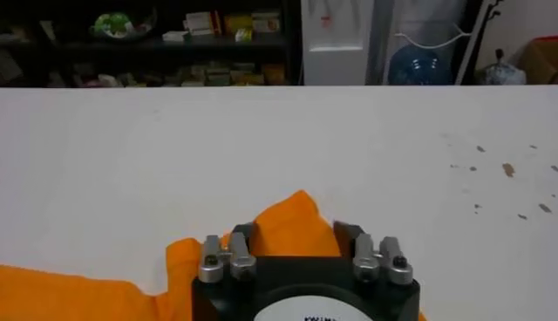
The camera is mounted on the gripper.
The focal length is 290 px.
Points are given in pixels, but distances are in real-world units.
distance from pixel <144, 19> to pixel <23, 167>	162.8 cm
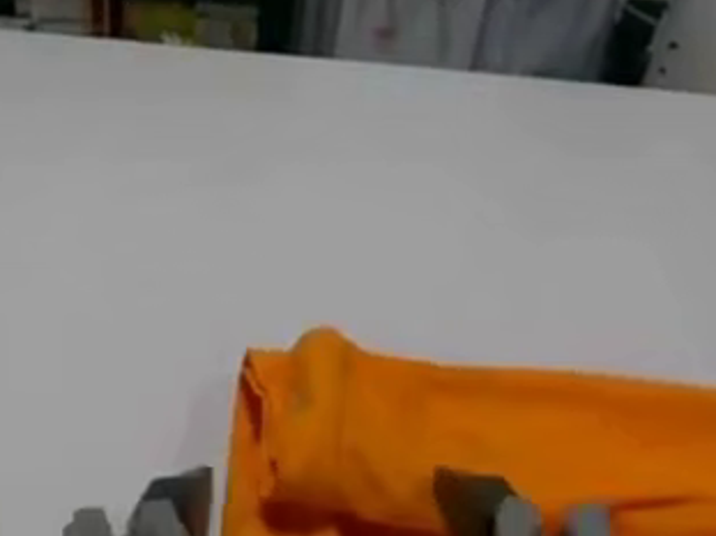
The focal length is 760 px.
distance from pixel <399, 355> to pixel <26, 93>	32.3 cm
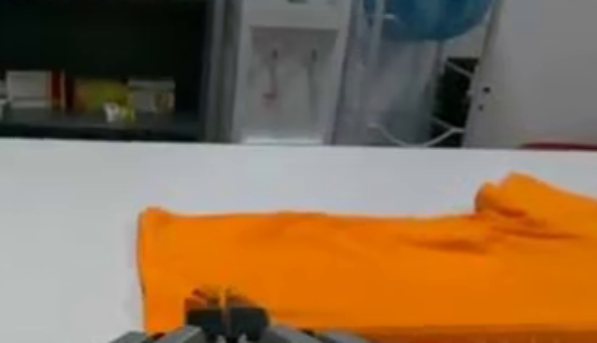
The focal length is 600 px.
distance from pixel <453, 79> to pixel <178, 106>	87.9 cm
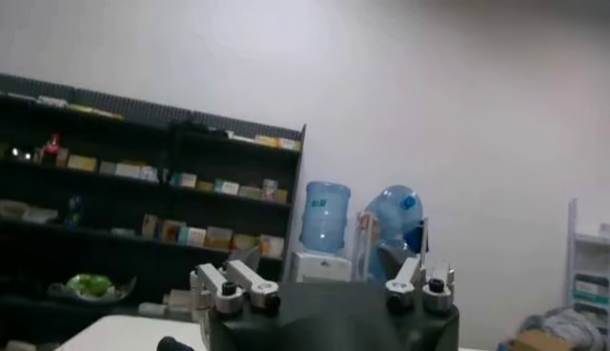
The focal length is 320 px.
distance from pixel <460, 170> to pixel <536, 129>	74.0 cm
